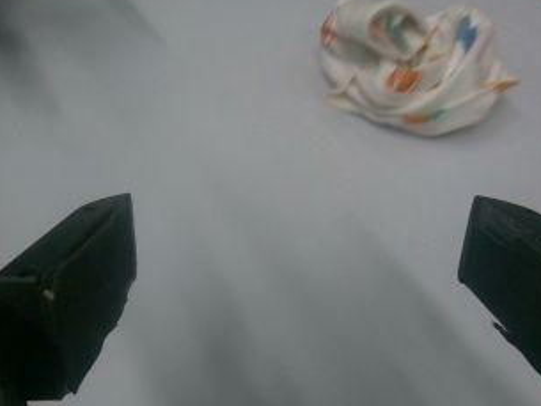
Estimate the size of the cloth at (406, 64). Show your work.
Real size ≈ 12.4 cm
Edge pixels: (320, 53), (517, 80)
Size in pixels = √((517 − 320)² + (80 − 53)²) = 199 px
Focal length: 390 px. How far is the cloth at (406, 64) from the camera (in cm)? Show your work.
Distance from the camera = focal length × real size ÷ size in pixels = 390 × 12.4 ÷ 199 = 24.3 cm
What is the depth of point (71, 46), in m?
0.294
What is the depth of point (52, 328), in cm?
6.1
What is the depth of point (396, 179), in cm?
22.1
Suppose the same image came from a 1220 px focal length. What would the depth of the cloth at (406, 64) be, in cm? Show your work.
Distance from the camera = focal length × real size ÷ size in pixels = 1220 × 12.4 ÷ 199 = 76.0 cm
